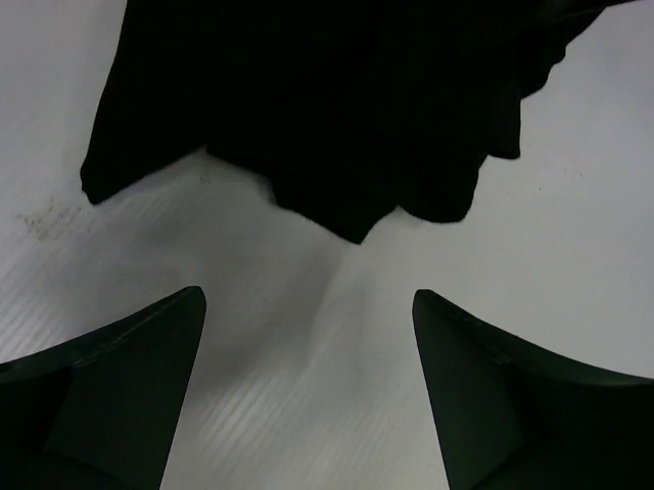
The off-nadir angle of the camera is 26°.
